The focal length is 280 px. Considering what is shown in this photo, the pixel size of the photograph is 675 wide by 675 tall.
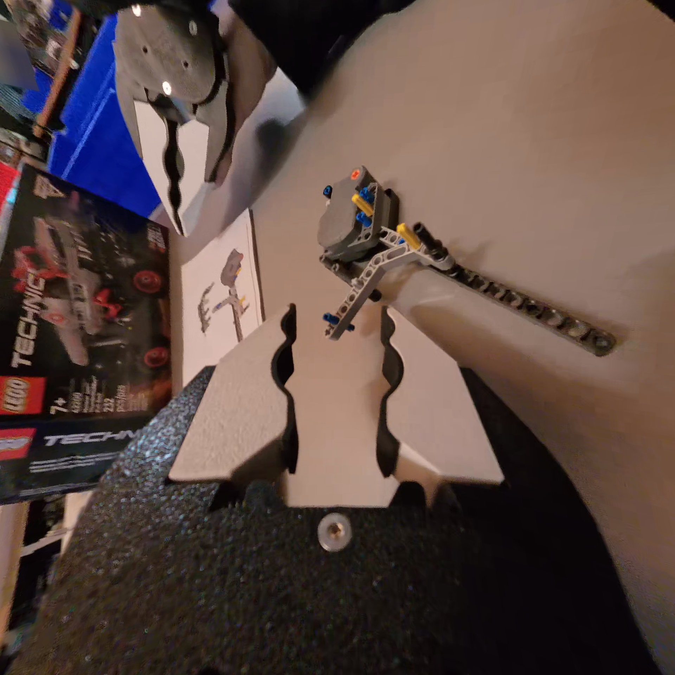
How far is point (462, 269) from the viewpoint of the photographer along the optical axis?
138 mm

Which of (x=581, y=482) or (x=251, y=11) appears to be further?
(x=251, y=11)

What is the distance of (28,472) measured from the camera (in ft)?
0.782

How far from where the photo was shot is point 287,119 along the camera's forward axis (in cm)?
28.0

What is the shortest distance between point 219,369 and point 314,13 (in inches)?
11.46

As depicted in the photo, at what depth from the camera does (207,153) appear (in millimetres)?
232

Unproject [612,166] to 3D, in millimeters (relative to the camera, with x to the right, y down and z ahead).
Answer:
(125, -78, 128)

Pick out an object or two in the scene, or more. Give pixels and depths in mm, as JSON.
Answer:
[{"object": "partly built lego assembly", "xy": [368, 241], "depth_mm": 164}, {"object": "long dark beam", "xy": [529, 303], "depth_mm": 126}, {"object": "grey table", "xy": [511, 128], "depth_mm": 157}, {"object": "booklet", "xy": [223, 288], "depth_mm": 289}]

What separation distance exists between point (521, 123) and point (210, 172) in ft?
0.741

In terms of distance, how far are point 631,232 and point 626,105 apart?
0.203ft

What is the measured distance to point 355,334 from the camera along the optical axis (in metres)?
0.191

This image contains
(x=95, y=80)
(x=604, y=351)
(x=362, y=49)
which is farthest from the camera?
(x=95, y=80)

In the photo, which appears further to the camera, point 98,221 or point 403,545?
point 98,221

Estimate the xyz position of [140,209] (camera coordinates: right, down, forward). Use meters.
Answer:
(-0.302, -0.196, 0.433)

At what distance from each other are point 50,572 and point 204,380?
222.3 centimetres

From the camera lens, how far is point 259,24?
21.2cm

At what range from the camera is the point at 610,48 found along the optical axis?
13.7cm

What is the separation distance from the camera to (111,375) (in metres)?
0.276
